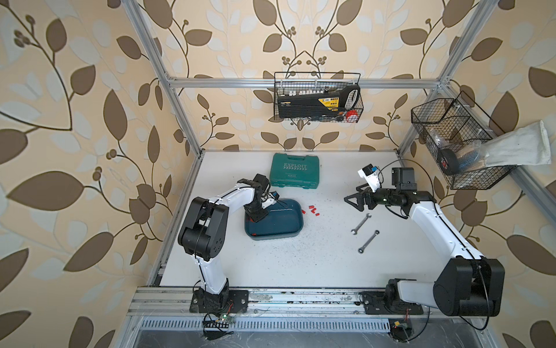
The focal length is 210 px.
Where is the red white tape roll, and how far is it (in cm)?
(351, 115), 87.5 cm
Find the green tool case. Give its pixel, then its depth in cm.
(286, 171), 108.1 cm
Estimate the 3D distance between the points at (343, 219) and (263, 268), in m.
0.406
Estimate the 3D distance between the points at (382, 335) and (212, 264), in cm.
60.1
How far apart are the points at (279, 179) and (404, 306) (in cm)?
67.3
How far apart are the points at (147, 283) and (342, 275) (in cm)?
76.9
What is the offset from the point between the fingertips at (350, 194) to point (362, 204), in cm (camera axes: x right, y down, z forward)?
1.0, 2.5, -10.1
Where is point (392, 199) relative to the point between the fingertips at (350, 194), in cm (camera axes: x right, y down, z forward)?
9.4, 0.3, -13.4
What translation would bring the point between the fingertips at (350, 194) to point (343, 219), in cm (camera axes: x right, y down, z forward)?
1.2, 12.9, 14.5
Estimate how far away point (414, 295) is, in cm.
57.9
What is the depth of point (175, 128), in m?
1.064
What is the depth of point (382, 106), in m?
1.034
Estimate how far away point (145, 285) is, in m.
0.838
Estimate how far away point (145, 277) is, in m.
0.834
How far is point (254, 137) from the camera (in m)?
1.196
